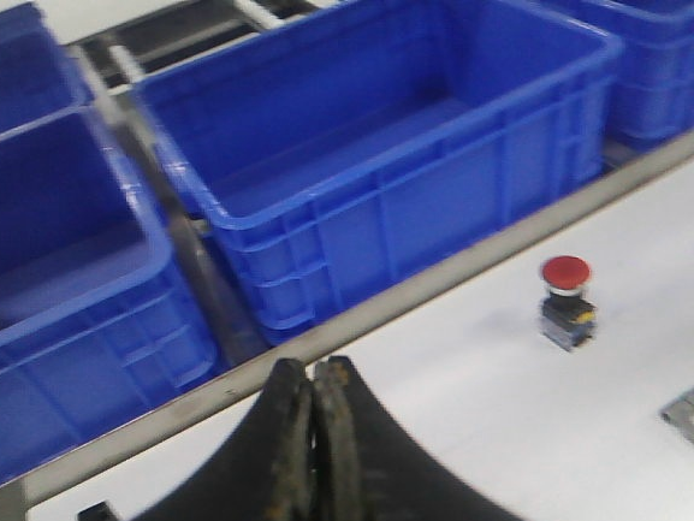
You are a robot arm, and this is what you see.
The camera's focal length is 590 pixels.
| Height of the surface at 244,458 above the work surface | 34.6 cm |
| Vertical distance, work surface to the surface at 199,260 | 5.8 cm |
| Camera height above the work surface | 41.1 cm |
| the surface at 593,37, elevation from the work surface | 18.4 cm |
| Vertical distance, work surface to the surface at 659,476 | 0.0 cm |
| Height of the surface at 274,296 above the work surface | 8.9 cm |
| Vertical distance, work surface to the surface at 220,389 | 2.3 cm |
